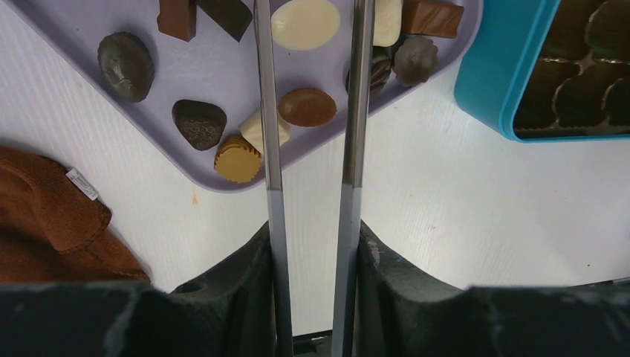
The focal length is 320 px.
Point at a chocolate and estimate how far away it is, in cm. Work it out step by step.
Position in the image: (200, 118)
Endpoints: (173, 116), (222, 132)
Size in the image = √((222 − 173)² + (132 − 116)²) = 52 px
Actual size ≈ 3.0 cm
Depth = focal length × actual size / size in the image = 320 × 3.0 / 52 = 18.5 cm
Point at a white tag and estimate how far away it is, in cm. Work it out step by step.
Position in the image: (75, 176)
Endpoints: (70, 171), (95, 198)
Size in the image = √((95 − 70)² + (198 − 171)²) = 37 px
Actual size ≈ 2.3 cm
Depth = focal length × actual size / size in the image = 320 × 2.3 / 37 = 19.9 cm
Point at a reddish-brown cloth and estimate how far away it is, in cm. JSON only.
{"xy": [59, 247], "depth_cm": 21.8}
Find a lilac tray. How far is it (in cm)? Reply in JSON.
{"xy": [206, 68], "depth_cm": 19.4}
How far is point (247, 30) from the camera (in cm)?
18.7
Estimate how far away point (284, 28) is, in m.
0.178
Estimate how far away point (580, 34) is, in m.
0.190
